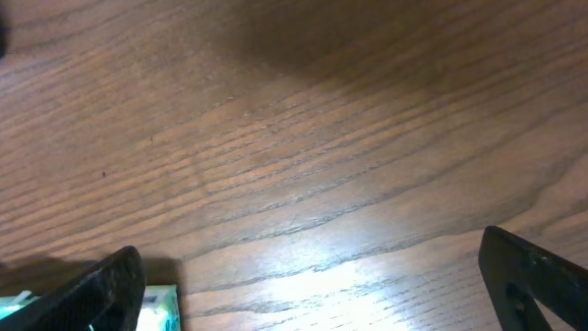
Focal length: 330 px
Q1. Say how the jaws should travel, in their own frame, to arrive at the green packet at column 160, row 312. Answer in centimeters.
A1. 7.7cm to the left, 8.6cm down, 5.3cm forward.

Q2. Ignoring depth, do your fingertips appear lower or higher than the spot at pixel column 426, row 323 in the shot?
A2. Higher.

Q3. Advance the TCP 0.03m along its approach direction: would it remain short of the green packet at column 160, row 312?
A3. Yes.

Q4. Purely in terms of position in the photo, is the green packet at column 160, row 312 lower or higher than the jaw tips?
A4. Lower.

